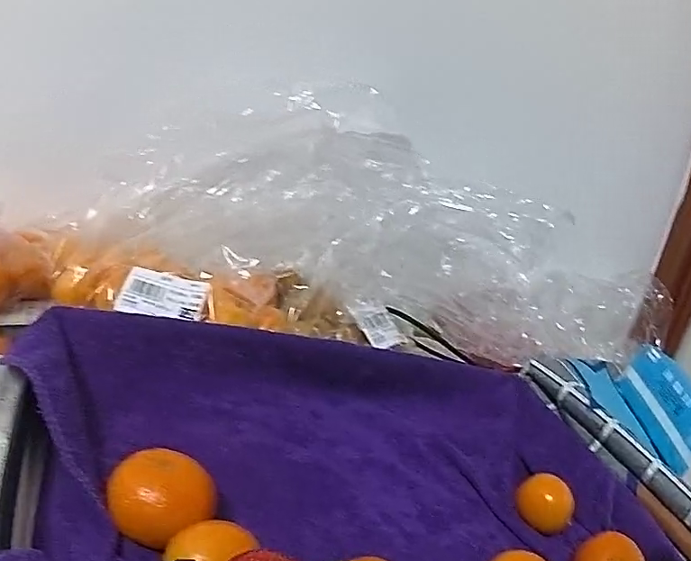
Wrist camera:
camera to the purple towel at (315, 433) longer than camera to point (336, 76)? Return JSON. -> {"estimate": false}
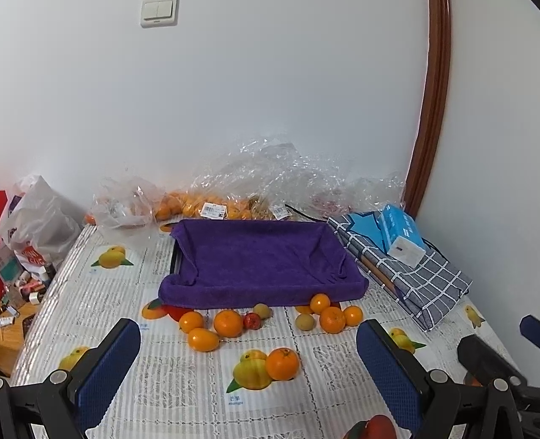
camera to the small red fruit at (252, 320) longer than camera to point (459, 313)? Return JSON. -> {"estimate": false}
